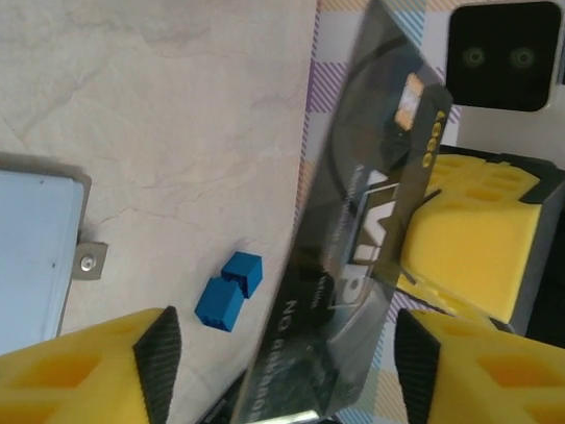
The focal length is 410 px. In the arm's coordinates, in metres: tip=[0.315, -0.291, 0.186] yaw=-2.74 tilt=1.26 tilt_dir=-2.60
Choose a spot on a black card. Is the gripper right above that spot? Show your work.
Black card: pixel (363, 226)
Spot straight below the gripper: (287, 330)
Gap right in the picture ~ 0.014 m
Gap up in the picture ~ 0.021 m
Picture right, in the arm's axes = (cos(yaw), sin(yaw)) = (cos(-2.74), sin(-2.74)) = (-0.920, -0.391)
Picture up, in the arm's axes = (-sin(yaw), cos(yaw)) = (0.391, -0.920)
Move = gap right * picture right + gap up * picture up = 0.014 * (-0.920, -0.391) + 0.021 * (0.391, -0.920) = (-0.005, -0.025) m
New position = tip + move = (0.315, -0.291) + (-0.005, -0.025) = (0.310, -0.316) m
Distance to move = sqrt((-0.005)**2 + (-0.025)**2) = 0.025 m
Lined up (within 0.02 m)? 0.025 >= 0.02, so no
